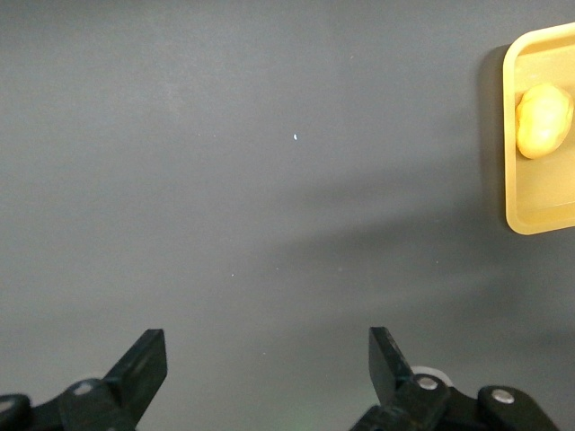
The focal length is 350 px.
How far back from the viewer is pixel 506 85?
0.43 meters

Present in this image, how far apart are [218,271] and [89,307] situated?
209 millimetres

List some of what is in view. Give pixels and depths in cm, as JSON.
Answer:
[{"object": "potato", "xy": [544, 119], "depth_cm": 42.6}, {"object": "tray", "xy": [530, 206], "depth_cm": 50.3}]

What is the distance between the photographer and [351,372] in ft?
1.90

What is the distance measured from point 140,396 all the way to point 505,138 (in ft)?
1.65

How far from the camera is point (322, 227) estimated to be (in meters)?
0.51

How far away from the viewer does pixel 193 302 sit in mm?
532

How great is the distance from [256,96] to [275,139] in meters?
0.06

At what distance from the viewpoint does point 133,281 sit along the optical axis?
0.52m

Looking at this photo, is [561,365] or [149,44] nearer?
[149,44]

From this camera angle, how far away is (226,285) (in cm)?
52.5

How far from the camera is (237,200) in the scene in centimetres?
49.0

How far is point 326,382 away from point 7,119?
1.976 ft

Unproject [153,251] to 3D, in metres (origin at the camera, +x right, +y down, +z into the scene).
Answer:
(-0.200, 0.047, 0.506)

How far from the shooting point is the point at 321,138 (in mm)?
470

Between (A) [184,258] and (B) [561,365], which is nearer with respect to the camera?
(A) [184,258]

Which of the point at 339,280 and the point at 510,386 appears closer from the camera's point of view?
the point at 339,280

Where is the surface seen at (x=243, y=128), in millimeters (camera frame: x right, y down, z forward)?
(-62, -121, 463)
